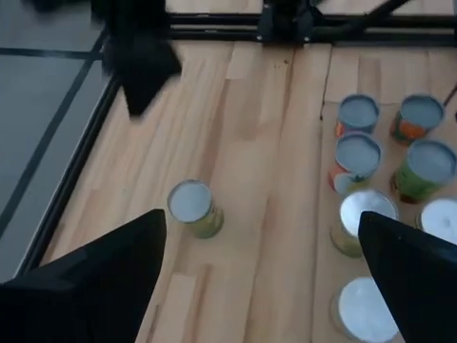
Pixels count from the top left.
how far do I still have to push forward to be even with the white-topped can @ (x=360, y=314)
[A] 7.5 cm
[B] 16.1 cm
B
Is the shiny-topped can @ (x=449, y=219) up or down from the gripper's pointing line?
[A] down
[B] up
A
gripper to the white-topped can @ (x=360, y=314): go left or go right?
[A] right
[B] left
A
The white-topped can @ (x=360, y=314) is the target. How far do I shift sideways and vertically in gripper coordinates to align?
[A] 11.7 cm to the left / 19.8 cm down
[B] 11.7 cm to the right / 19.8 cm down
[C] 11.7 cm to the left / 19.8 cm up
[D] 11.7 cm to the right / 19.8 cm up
B
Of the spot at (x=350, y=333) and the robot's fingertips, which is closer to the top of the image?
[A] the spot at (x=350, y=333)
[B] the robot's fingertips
B
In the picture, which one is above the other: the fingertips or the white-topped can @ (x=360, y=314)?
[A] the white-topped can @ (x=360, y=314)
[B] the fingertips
B
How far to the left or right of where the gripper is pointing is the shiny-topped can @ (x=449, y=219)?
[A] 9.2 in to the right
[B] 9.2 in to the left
A
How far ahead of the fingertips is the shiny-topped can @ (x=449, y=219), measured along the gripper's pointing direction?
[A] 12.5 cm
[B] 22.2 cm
B
